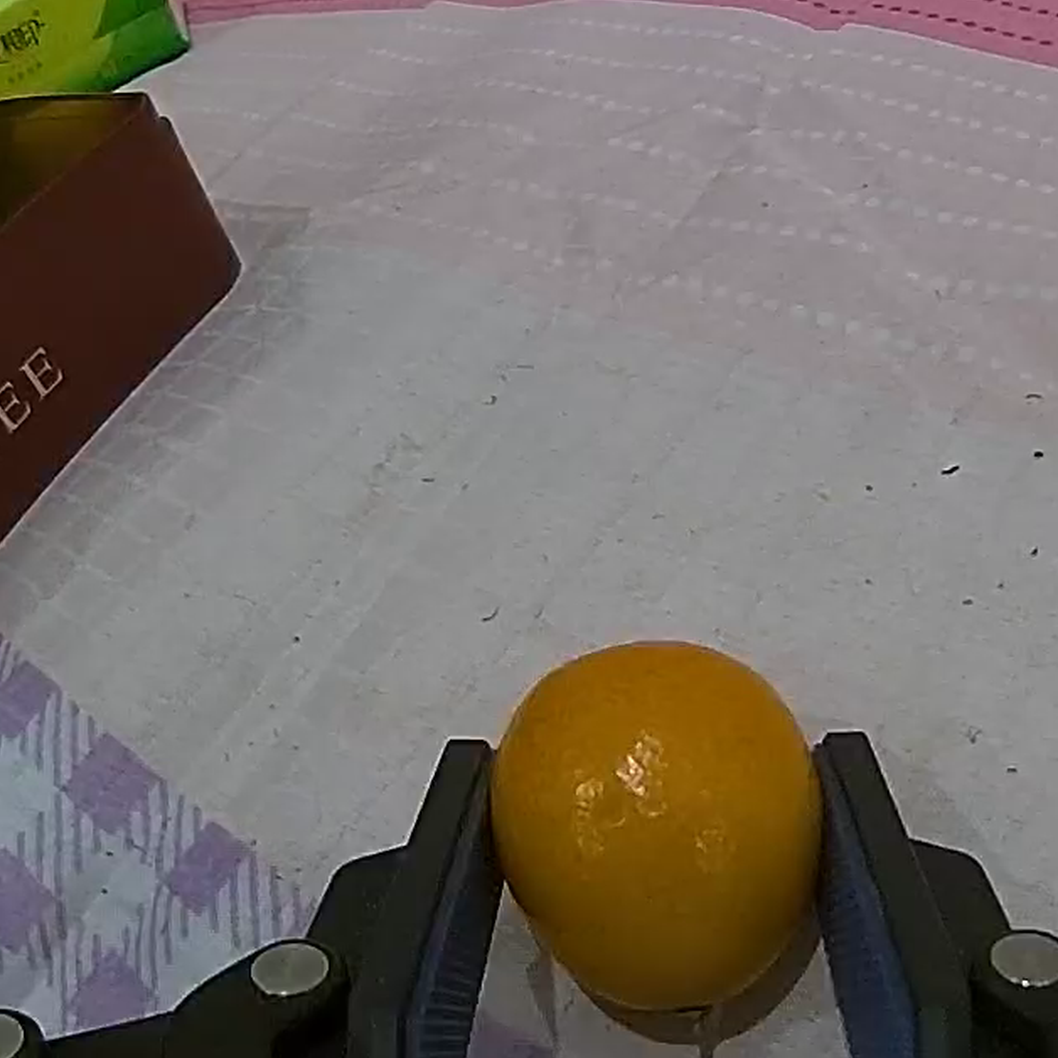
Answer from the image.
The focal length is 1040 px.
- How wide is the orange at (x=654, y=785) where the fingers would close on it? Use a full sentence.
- The breadth of the orange at (x=654, y=785) is about 1.3 inches.
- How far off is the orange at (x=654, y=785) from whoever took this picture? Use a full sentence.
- From where the picture was taken, the orange at (x=654, y=785) is about 3.8 inches away.
